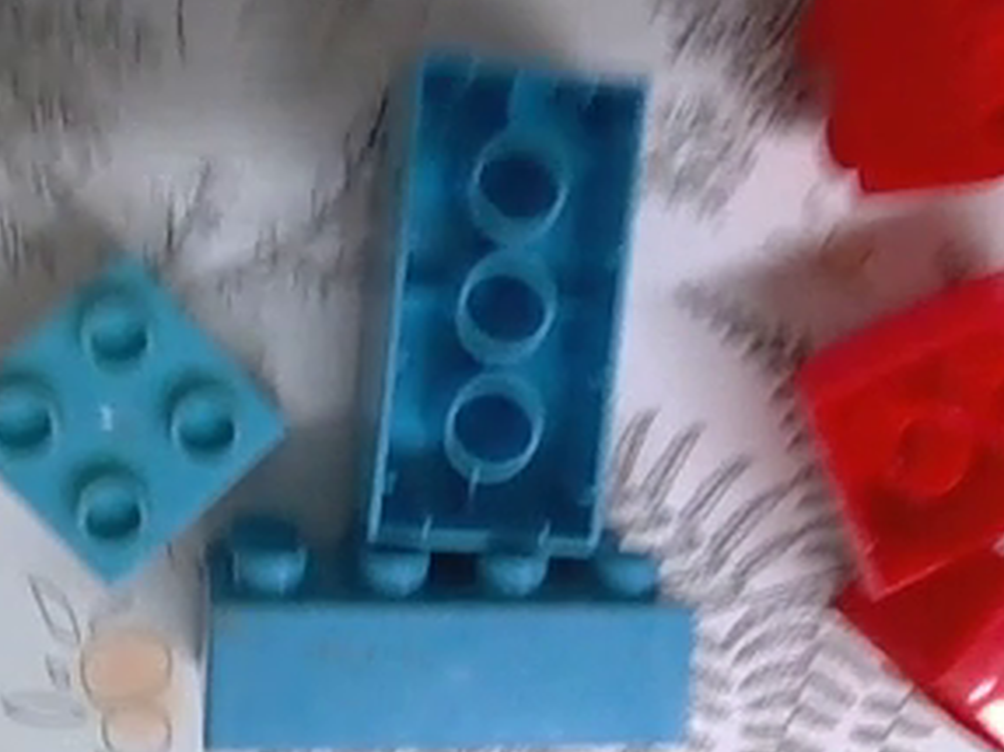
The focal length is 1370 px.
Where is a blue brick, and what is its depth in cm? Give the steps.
Pixel: (117, 417)
Edge pixels: (28, 505), (206, 336)
Span in pixels = √((206 - 28)² + (505 - 336)²) = 245 px
Physical span ≈ 3.1 cm
Distance = focal length × physical span / span in pixels = 1370 × 3.1 / 245 = 17.3 cm
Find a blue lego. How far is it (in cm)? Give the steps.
Pixel: (341, 652)
Edge pixels: (208, 634), (690, 634)
Span in pixels = 690 - 208 = 482 px
Physical span ≈ 6.2 cm
Distance = focal length × physical span / span in pixels = 1370 × 6.2 / 482 = 17.6 cm
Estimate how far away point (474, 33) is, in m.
0.198
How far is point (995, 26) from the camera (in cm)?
18.7
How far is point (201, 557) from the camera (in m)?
0.198
